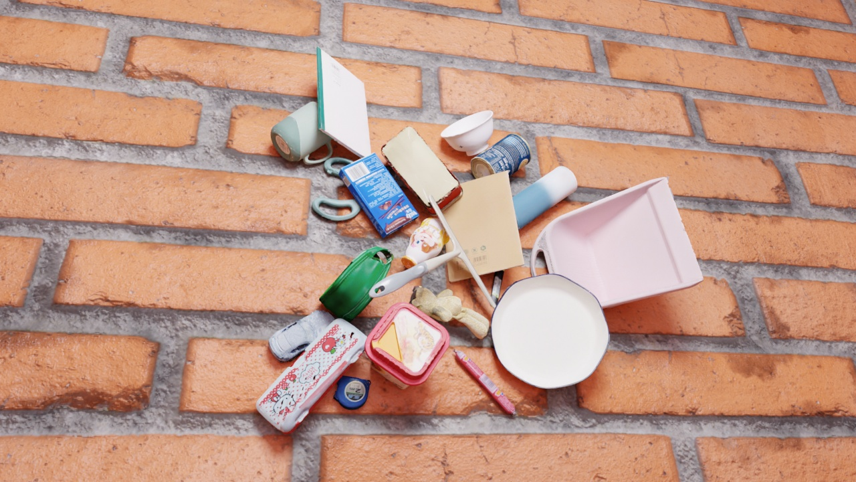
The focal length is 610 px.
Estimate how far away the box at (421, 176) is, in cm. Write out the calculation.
Edges: (394, 137), (450, 204)
Physical size ≈ 17.5 cm
Size in pixels = √((450 - 394)² + (204 - 137)²) = 87 px
Distance = focal length · physical size / size in pixels = 610 · 17.5 / 87 = 122.7 cm
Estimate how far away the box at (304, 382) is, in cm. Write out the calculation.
Edges: (354, 326), (269, 421)
Physical size ≈ 20.7 cm
Size in pixels = √((354 - 269)² + (421 - 326)²) = 127 px
Distance = focal length · physical size / size in pixels = 610 · 20.7 / 127 = 99.4 cm
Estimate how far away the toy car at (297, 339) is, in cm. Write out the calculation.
Edges: (272, 353), (330, 314)
Physical size ≈ 12.1 cm
Size in pixels = √((330 - 272)² + (353 - 314)²) = 70 px
Distance = focal length · physical size / size in pixels = 610 · 12.1 / 70 = 105.4 cm
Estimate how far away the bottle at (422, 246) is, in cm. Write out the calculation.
Edges: (401, 260), (448, 238)
Physical size ≈ 9.9 cm
Size in pixels = √((448 - 401)² + (260 - 238)²) = 52 px
Distance = focal length · physical size / size in pixels = 610 · 9.9 / 52 = 116.1 cm
